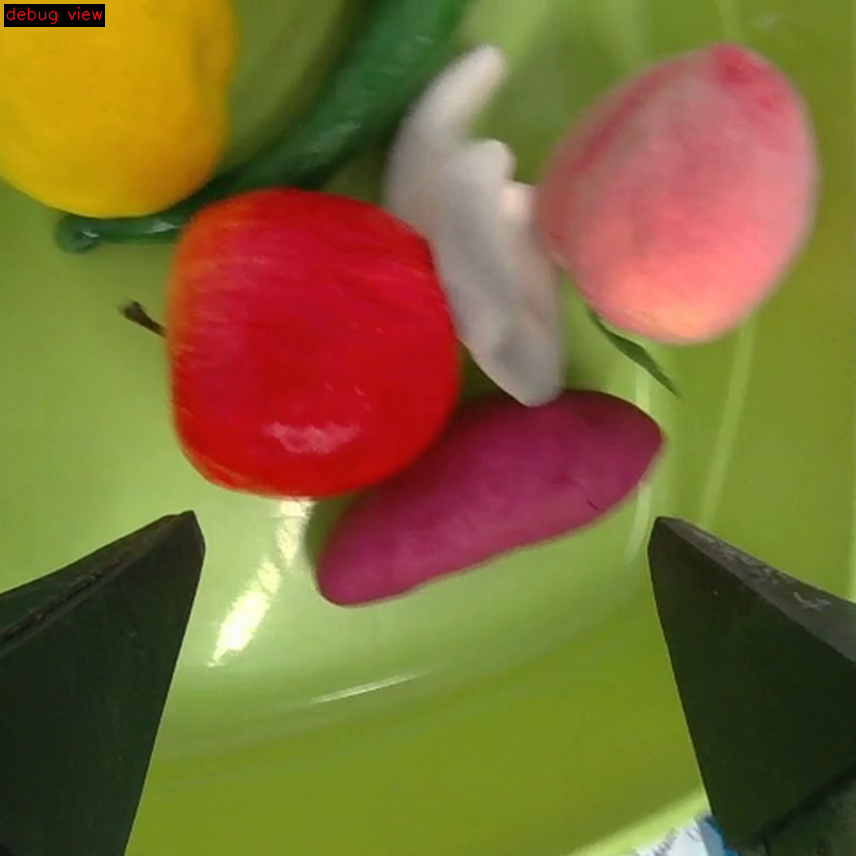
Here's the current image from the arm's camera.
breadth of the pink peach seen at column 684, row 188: 69 millimetres
